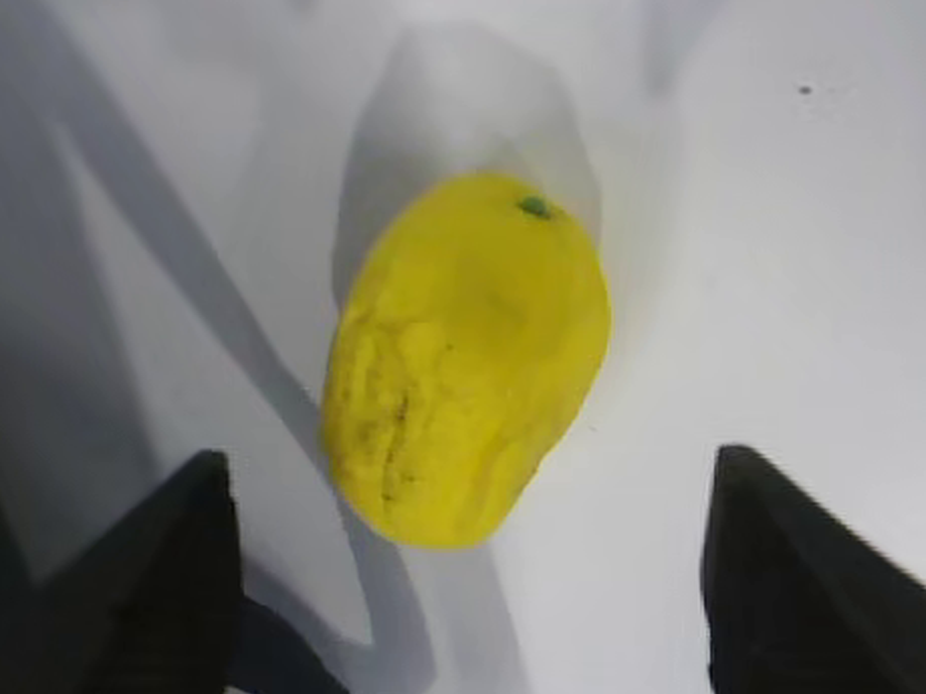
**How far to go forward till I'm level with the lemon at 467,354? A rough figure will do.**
approximately 5 cm

